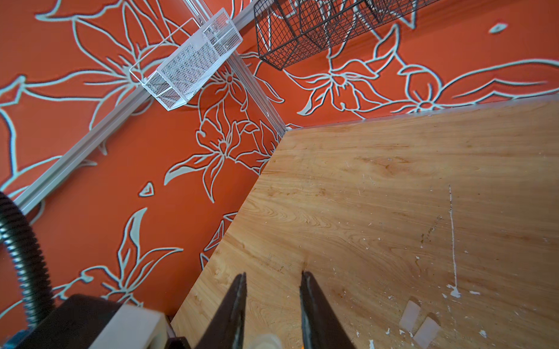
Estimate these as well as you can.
### Tell me how far into the scene the point at x=342, y=279 sits, measured from the camera. Use cm. Round it.
roughly 39cm

### I'm checking: the point at x=332, y=43 further than 30cm from the camera? Reply YES or NO.
YES

### Estimate how far from the lens the point at x=422, y=20 is. Use cm. Round it.
roughly 40cm

### i need the depth for the point at x=305, y=62
Use cm. Round it.
roughly 59cm

